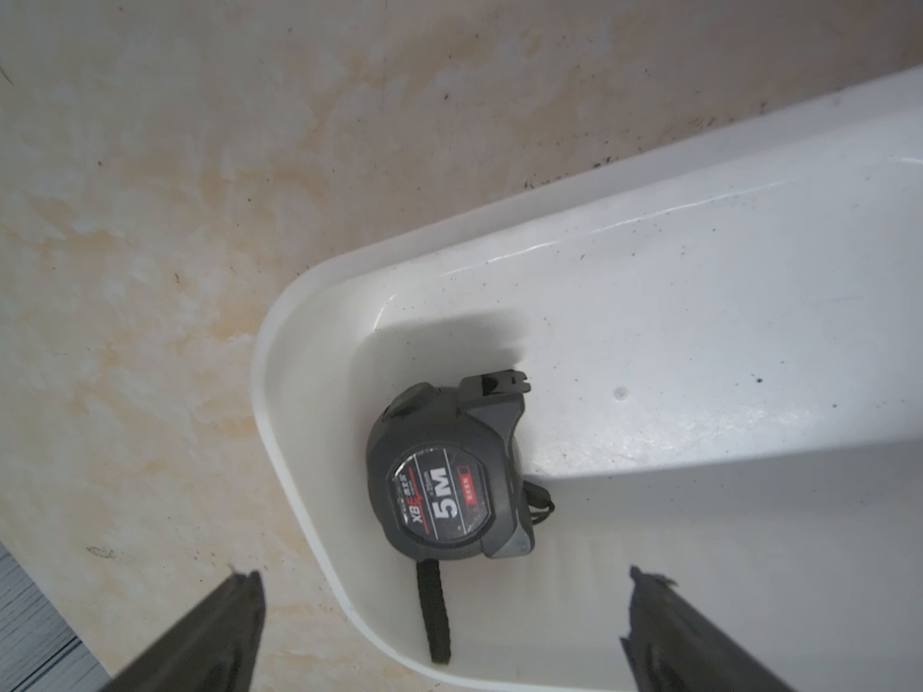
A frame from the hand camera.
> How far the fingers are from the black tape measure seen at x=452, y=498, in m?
0.05
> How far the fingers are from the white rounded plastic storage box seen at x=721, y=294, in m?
0.14
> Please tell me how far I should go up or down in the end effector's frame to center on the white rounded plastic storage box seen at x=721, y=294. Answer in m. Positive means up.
0.05
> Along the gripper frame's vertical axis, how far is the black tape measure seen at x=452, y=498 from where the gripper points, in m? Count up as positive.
-0.02
